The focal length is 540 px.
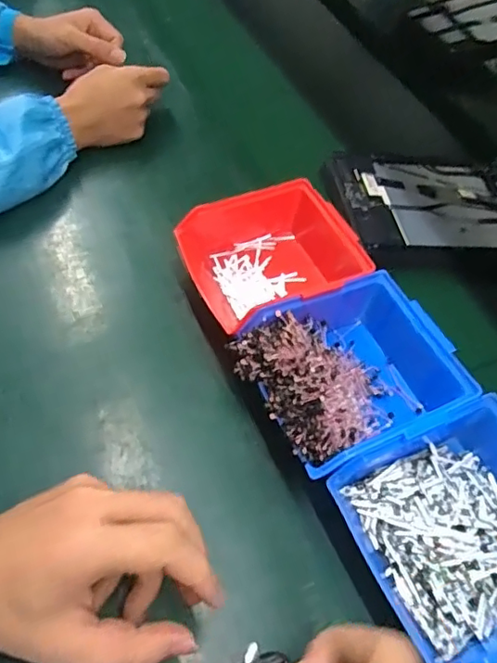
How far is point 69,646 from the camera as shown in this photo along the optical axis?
0.908 feet

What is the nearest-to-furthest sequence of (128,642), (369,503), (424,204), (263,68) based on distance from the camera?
1. (128,642)
2. (369,503)
3. (424,204)
4. (263,68)

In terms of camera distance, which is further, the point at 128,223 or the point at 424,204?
the point at 424,204

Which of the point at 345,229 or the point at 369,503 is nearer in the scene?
the point at 369,503

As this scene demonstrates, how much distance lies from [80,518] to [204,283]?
0.253m

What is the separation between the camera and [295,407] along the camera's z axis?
38.5 centimetres

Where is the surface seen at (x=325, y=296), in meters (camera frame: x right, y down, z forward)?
(0.060, -0.030, 0.423)

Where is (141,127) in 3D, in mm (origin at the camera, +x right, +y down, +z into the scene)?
(-118, -226, 561)

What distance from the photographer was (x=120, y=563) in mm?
264

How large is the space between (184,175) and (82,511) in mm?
392

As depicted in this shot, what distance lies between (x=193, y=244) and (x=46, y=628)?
30.6 centimetres

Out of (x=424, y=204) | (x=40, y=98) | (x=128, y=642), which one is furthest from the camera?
(x=424, y=204)

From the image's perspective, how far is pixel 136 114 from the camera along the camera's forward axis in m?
0.544

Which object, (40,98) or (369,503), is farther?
(40,98)

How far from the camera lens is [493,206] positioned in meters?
0.600

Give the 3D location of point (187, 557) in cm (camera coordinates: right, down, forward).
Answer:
(-3.0, 10.6, 27.3)

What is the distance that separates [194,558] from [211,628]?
0.341 ft

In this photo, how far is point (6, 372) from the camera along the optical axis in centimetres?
41.3

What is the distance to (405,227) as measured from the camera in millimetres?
550

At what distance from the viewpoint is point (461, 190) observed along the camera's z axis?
0.602 metres

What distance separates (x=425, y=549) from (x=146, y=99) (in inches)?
18.70

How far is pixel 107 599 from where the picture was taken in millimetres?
324

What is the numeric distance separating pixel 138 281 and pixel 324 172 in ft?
0.898
